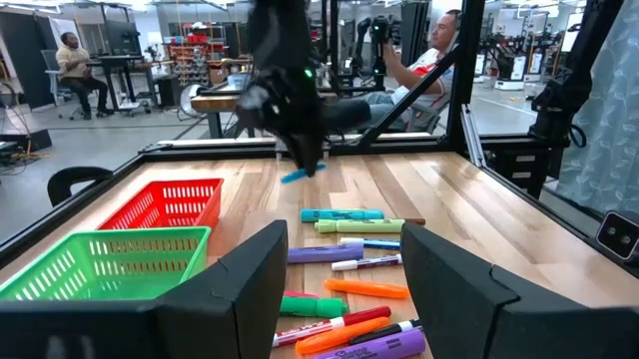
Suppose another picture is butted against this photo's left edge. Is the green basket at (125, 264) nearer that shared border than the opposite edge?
Yes.

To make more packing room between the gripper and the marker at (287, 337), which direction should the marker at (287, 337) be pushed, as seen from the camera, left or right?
Left.

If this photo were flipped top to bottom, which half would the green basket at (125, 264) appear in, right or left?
Left.

